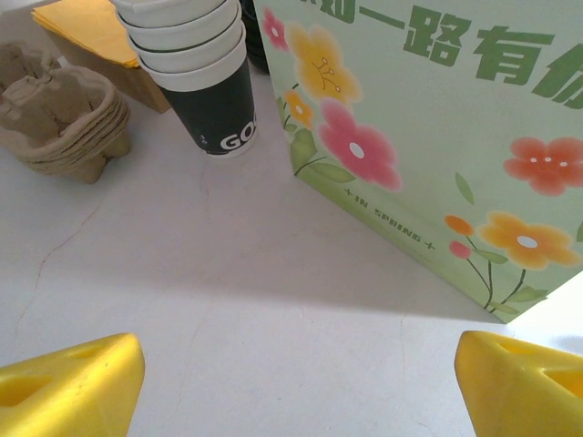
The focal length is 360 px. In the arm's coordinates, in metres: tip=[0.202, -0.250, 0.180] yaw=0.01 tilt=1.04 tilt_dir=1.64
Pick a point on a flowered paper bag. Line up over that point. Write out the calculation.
Flowered paper bag: at (432, 114)
Spot straight below the gripper: (325, 413)
Offset right in the image ≈ 0.058 m
Offset up in the image ≈ 0.100 m
Image right, in the arm's axes = (cos(yaw), sin(yaw)) = (cos(0.01), sin(0.01)) = (1.000, 0.010)
Image up, in the arm's axes = (-sin(yaw), cos(yaw)) = (-0.010, 1.000)
Move = offset right × image right + offset up × image up = 0.058 × (1.000, 0.010) + 0.100 × (-0.010, 1.000) = (0.057, 0.101) m
New position = tip + move = (0.202, -0.250) + (0.057, 0.101) = (0.259, -0.149) m
Distance to move = √(0.057² + 0.101²) = 0.116 m
Lined up before moving (within 0.02 m)? 0.116 ≥ 0.02, so no
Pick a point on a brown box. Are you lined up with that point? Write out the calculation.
Brown box: at (134, 82)
Spot straight below the gripper: (325, 413)
Offset right in the image ≈ -0.186 m
Offset up in the image ≈ 0.311 m
Image right, in the arm's axes = (cos(yaw), sin(yaw)) = (cos(0.01), sin(0.01)) = (1.000, 0.010)
Image up, in the arm's axes = (-sin(yaw), cos(yaw)) = (-0.010, 1.000)
Move = offset right × image right + offset up × image up = -0.186 × (1.000, 0.010) + 0.311 × (-0.010, 1.000) = (-0.189, 0.309) m
New position = tip + move = (0.202, -0.250) + (-0.189, 0.309) = (0.013, 0.059) m
Distance to move = √((-0.189)² + 0.309²) = 0.362 m
Lined up (within 0.02 m)? 0.362 ≥ 0.02, so no
